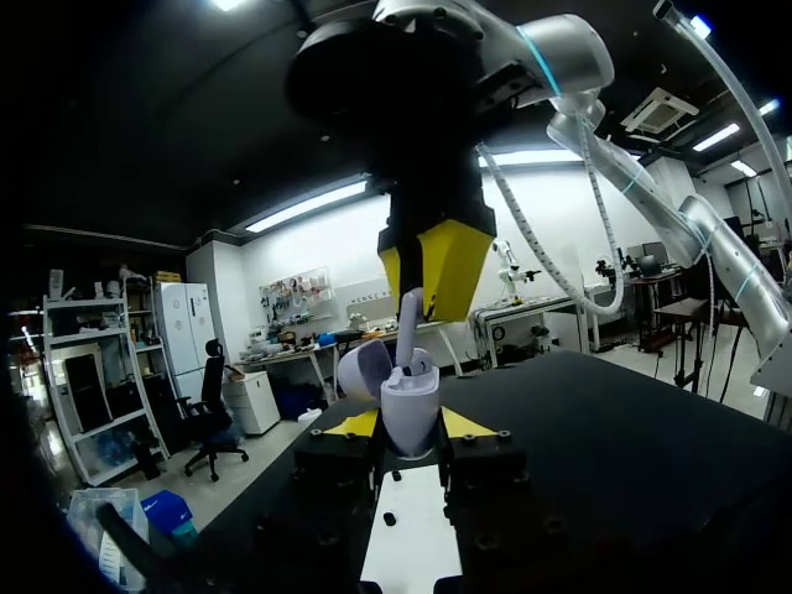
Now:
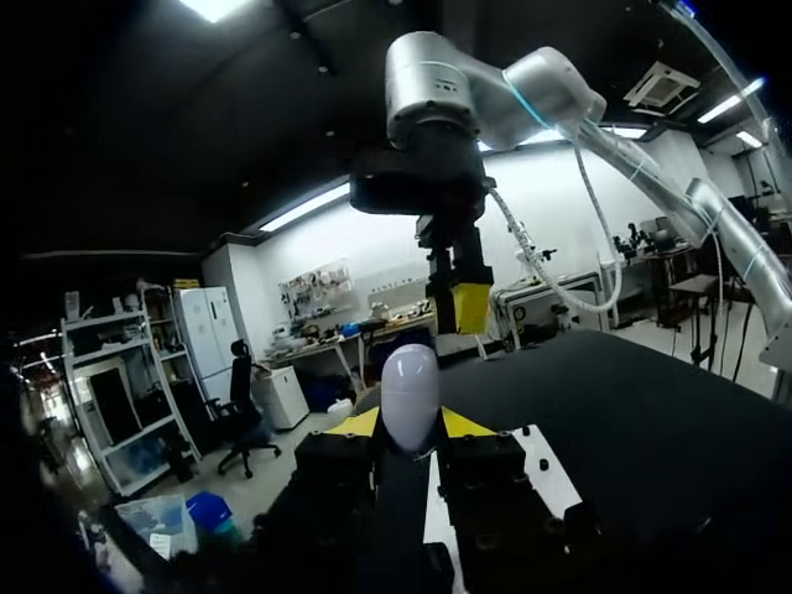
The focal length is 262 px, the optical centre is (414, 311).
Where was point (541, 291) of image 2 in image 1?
[522, 311]
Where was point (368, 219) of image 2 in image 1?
[353, 229]
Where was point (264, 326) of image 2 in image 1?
[241, 328]
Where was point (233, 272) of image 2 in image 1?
[215, 270]
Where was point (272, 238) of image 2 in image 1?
[257, 239]
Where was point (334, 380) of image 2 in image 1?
[307, 389]
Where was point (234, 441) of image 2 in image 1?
[202, 442]
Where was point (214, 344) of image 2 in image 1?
[190, 341]
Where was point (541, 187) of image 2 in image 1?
[529, 208]
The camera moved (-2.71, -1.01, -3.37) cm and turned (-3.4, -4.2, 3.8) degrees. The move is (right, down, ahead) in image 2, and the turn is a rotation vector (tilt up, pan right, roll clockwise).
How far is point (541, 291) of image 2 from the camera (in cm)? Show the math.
Match in image 1: (522, 311)
Lens distortion: too large to triangulate
Estimated depth: about 206.3 cm
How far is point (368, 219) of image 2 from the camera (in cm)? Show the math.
Match in image 1: (353, 229)
Lens distortion: small
With the camera's turn undone = (353, 229) rotated by (3.4, 4.2, -3.8) degrees = (366, 217)
Shift in x = 366 - 368 = -2 px, too small to triangulate
Estimated depth: about 324.2 cm
